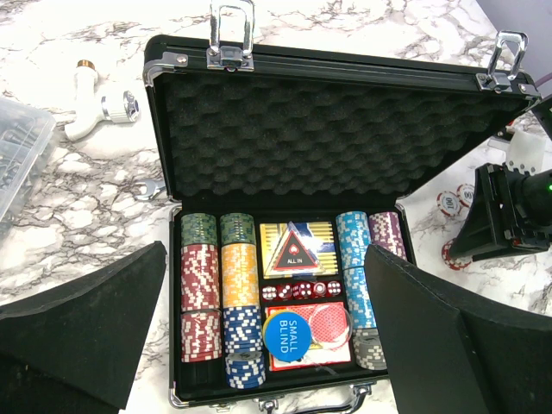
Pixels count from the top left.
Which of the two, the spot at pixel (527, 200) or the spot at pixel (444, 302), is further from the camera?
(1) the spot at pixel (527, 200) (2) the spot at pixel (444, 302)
(1)
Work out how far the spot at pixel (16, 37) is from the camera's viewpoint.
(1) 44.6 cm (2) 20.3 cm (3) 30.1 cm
(1)
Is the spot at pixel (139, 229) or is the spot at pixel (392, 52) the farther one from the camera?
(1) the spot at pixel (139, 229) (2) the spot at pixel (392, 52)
(2)
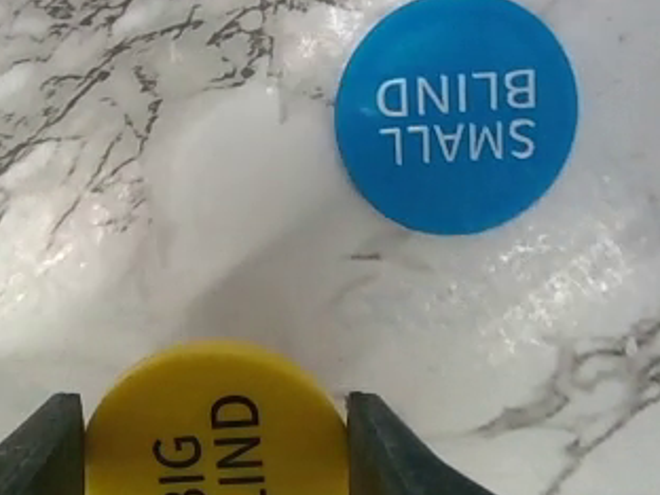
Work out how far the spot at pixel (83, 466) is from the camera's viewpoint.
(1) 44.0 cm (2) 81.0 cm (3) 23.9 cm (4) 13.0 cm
(4)
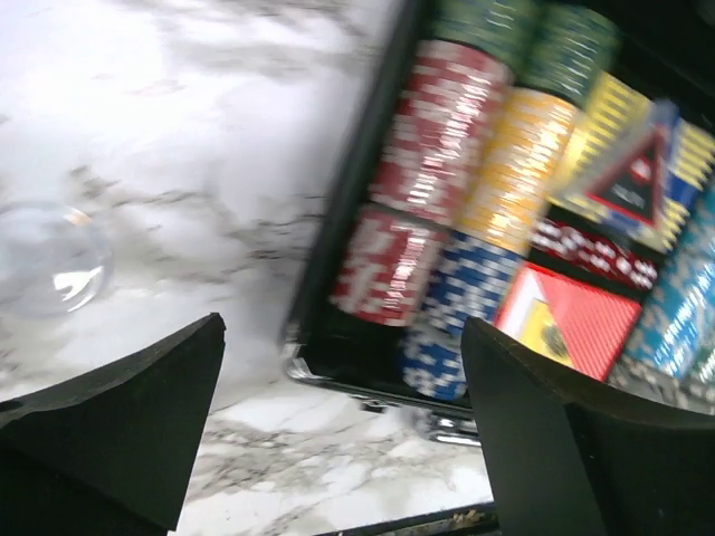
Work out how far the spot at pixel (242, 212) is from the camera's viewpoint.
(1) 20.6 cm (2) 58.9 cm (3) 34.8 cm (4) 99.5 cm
(1)
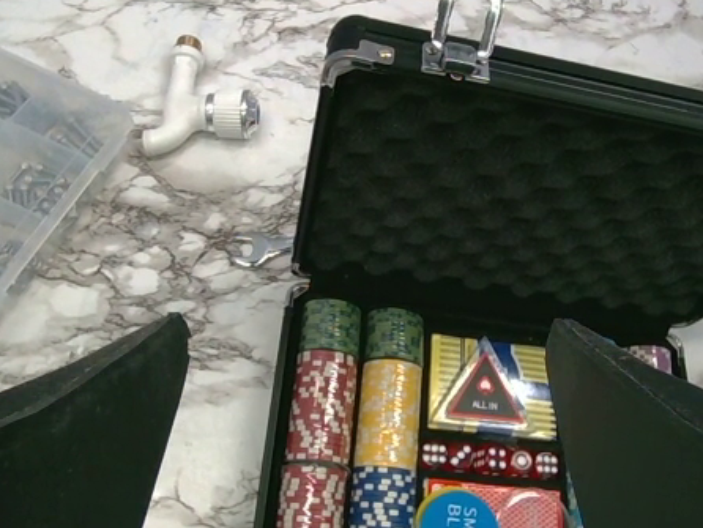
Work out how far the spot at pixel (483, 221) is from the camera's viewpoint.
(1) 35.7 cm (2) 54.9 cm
(1)
